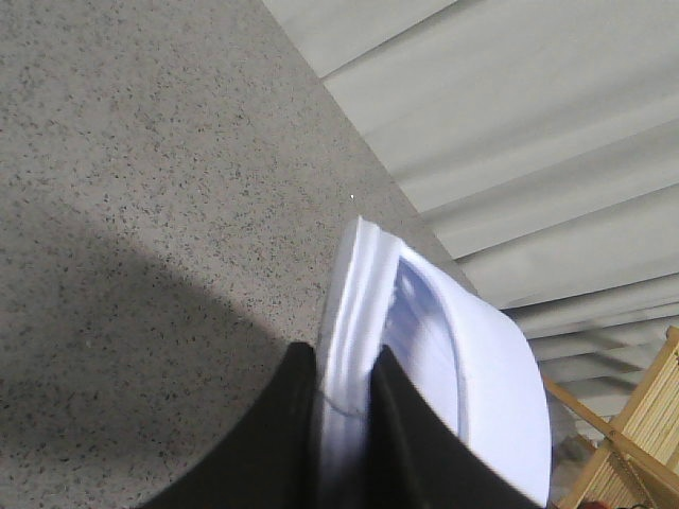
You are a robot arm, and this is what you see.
> What's the distance to the surface at (70, 88) from the camera position?
A) 29 cm
B) 14 cm
A)
> Please tell me the depth of the surface at (400, 218) as seen from the camera.
A) 110 cm
B) 67 cm
B)
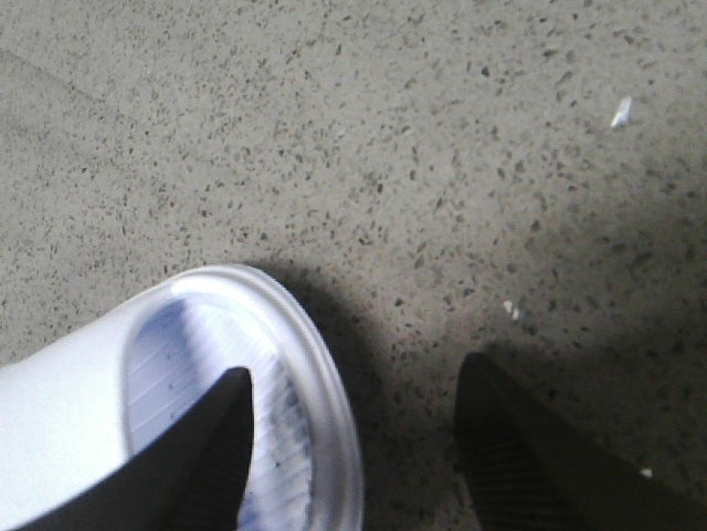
> What's the distance to the surface at (13, 418) from the camera position?
A) 14 cm
B) 8 cm
C) 5 cm
D) 3 cm
A)
> Please tell me the depth of the surface at (256, 329) as seen from the camera.
A) 9 cm
B) 6 cm
C) 14 cm
D) 4 cm
C)
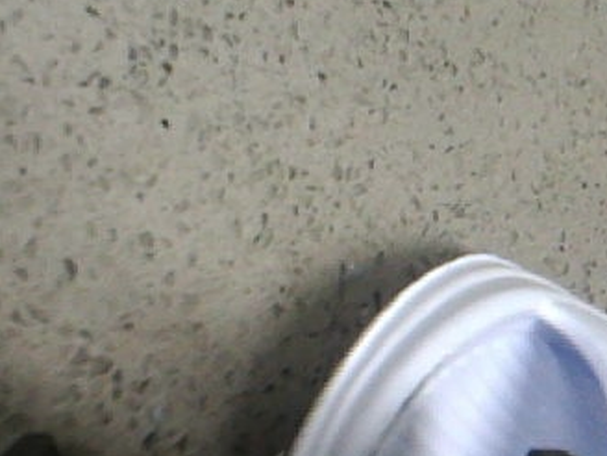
> What's the distance to the surface at (496, 39) from the camera position?
A) 20 cm
B) 4 cm
C) 42 cm
D) 9 cm
A)
> Please tell me the depth of the surface at (195, 41) as seen from the camera.
A) 22 cm
B) 15 cm
B)
